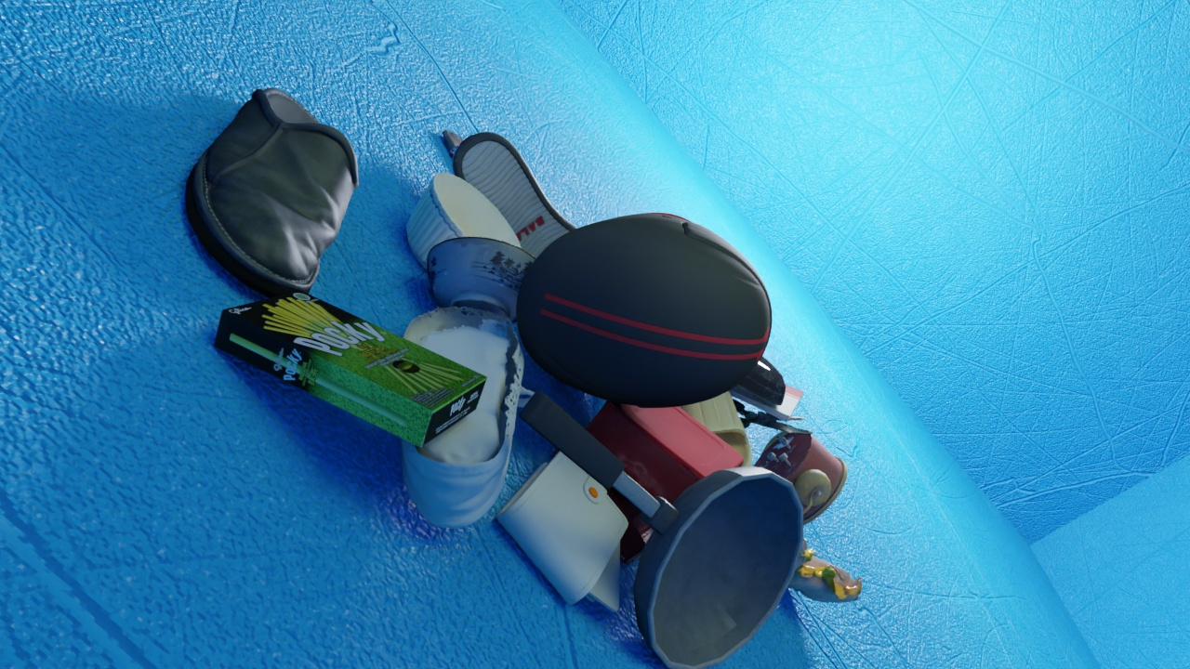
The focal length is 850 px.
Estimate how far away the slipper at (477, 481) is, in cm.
64.0
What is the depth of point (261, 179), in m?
0.62
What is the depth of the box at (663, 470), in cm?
79.8
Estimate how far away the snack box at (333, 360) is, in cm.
54.3
